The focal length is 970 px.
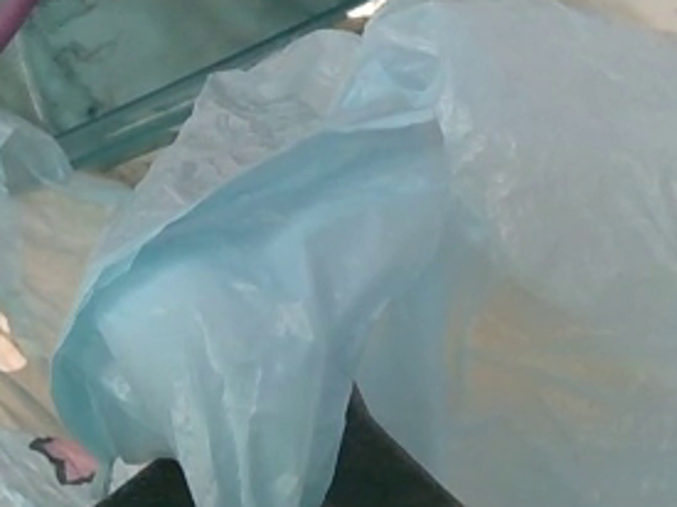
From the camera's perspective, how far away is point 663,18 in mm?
361

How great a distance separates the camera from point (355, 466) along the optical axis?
0.09 meters

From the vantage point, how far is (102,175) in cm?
36.2

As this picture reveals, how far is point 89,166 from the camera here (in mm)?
362

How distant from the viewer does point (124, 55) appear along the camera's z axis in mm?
457

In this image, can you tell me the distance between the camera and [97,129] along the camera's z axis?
1.208ft

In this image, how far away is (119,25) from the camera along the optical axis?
0.46 metres

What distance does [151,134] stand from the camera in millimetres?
361
